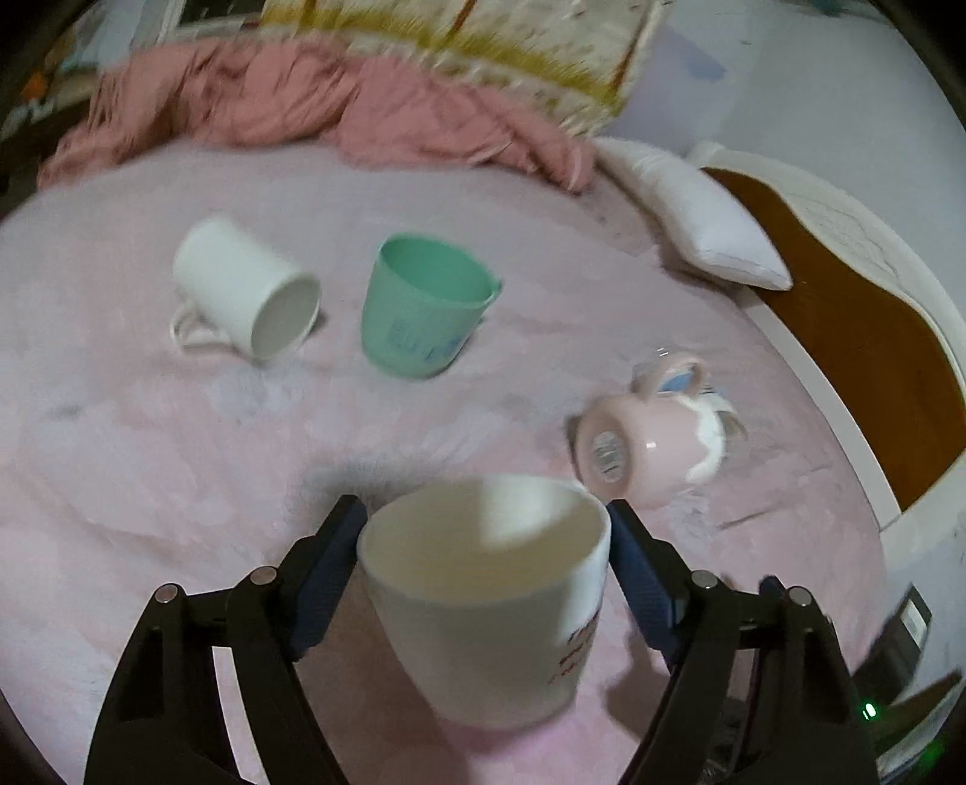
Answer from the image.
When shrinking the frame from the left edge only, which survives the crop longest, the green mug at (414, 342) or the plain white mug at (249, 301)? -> the green mug
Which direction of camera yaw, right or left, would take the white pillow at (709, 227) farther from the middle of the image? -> left
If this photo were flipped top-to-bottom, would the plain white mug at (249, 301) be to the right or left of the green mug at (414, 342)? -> left
